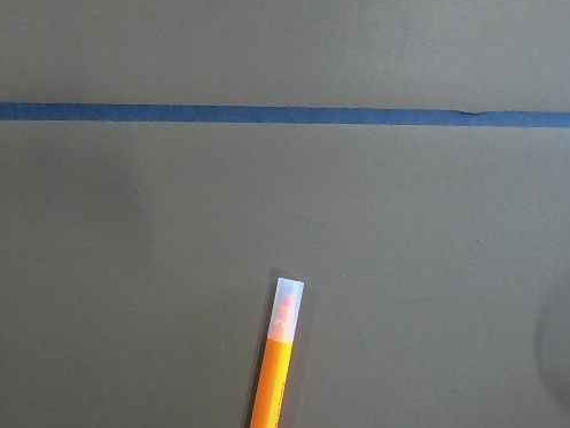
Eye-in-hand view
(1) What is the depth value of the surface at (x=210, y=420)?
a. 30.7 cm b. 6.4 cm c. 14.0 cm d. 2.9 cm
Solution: a.
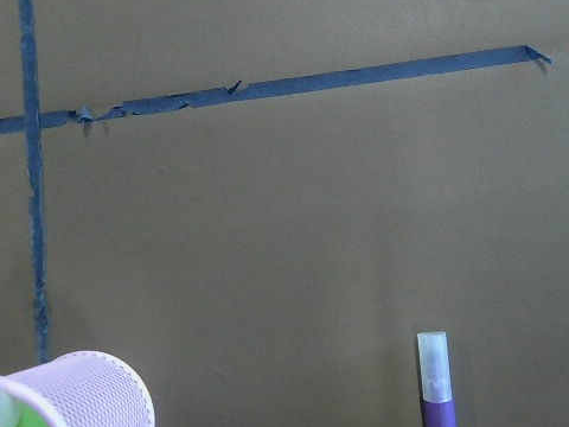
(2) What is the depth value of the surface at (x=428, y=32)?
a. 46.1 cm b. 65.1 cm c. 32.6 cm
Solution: c.
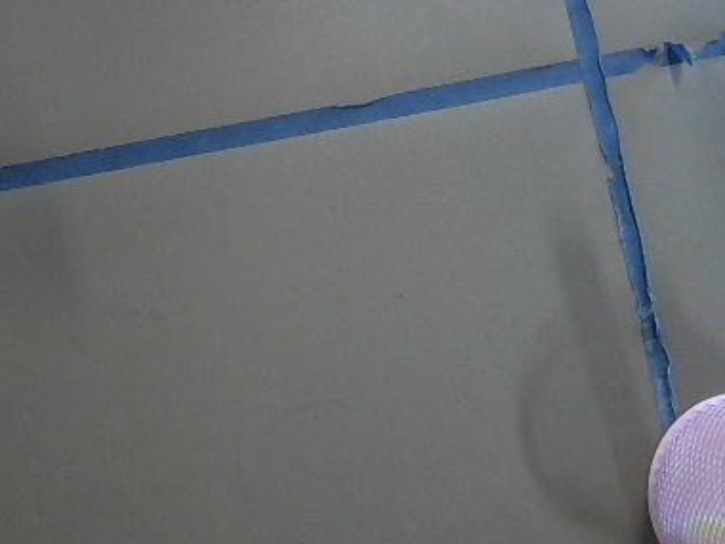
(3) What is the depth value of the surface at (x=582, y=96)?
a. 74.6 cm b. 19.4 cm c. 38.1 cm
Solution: c.
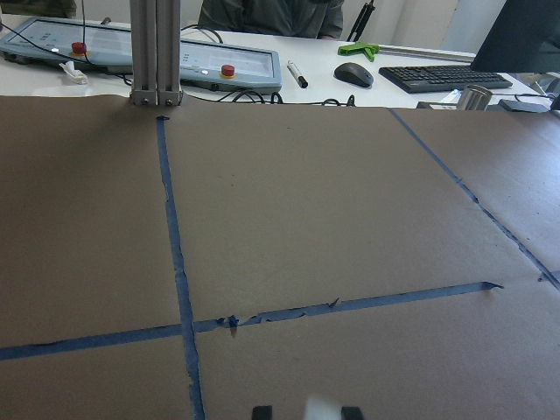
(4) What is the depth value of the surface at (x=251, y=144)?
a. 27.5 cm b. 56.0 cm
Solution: b.
